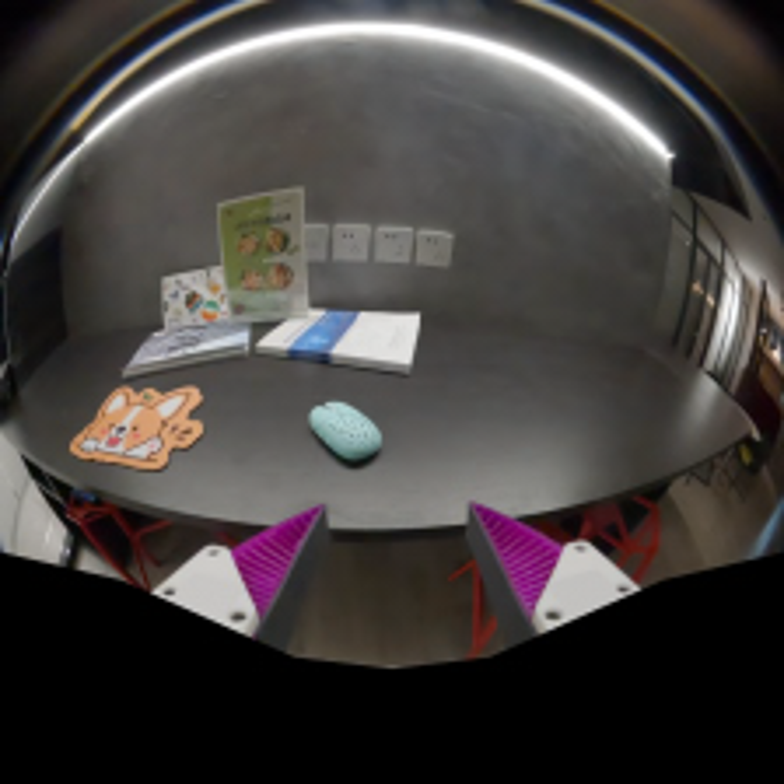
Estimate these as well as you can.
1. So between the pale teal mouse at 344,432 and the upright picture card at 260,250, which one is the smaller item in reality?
pale teal mouse
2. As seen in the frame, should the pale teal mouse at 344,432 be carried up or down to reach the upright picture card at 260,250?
up
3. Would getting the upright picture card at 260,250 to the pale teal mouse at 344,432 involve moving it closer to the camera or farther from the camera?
closer
